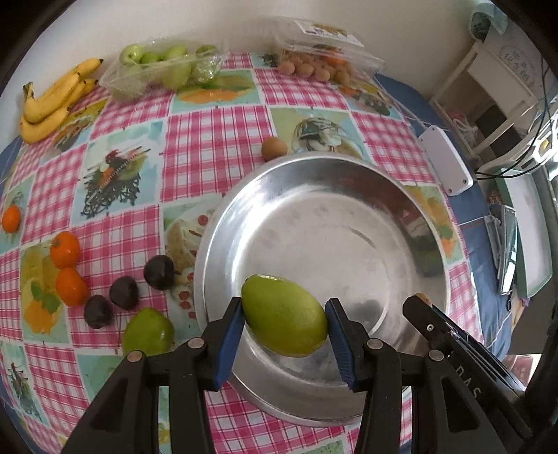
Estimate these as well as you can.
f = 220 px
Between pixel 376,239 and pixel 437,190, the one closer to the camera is pixel 376,239.
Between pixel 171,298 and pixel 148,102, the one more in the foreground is pixel 171,298.
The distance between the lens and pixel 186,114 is 0.21 meters.
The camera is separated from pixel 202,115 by 0.21 meters.
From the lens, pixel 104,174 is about 0.17 meters away.
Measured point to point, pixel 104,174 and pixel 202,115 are 0.14 meters apart.
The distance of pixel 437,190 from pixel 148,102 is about 0.44 meters.
